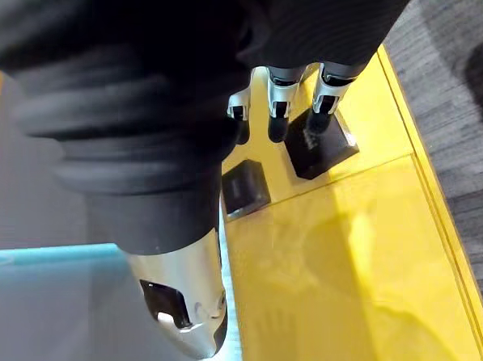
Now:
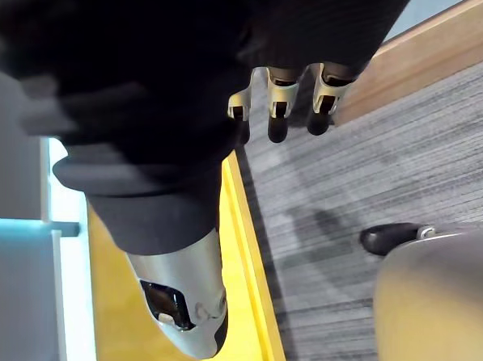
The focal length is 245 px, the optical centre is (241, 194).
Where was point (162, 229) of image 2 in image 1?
on the gripper
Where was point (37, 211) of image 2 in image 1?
hidden
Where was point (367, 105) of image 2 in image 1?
out of view
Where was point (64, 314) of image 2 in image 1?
hidden
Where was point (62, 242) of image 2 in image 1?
hidden
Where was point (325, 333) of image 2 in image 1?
out of view
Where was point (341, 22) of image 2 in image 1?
on the gripper
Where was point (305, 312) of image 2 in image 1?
out of view
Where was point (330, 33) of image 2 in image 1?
on the gripper
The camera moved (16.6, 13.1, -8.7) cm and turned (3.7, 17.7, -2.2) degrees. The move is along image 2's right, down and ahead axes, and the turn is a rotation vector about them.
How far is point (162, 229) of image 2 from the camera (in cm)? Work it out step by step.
Match in image 1: it moves with the camera, so can't triangulate
Depth ≈ 5.6 cm
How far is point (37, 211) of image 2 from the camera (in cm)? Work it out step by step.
Match in image 1: hidden, so can't triangulate
Depth ≈ 87.3 cm
